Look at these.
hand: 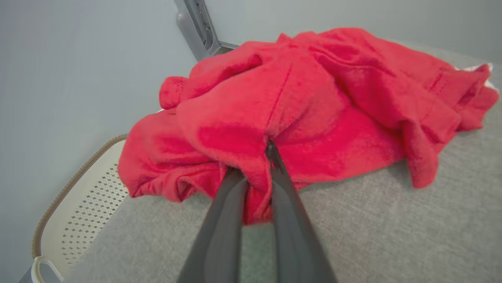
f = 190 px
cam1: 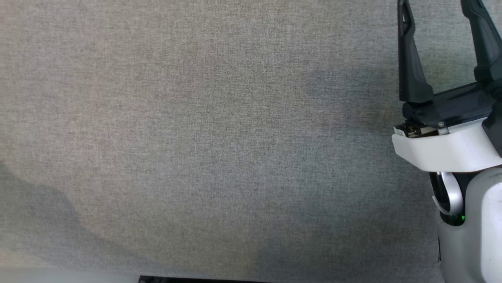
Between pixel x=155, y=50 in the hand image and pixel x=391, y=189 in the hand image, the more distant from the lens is pixel x=155, y=50 in the hand image.
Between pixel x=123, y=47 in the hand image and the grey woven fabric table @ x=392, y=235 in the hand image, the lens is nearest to the grey woven fabric table @ x=392, y=235 in the hand image.
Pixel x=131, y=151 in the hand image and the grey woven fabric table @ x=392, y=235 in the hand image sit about 15.7 centimetres from each other.
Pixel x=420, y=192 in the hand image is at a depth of 9.6 centimetres.
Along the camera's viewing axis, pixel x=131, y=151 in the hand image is 12.5 centimetres out.
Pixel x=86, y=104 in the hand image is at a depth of 38.6 centimetres.
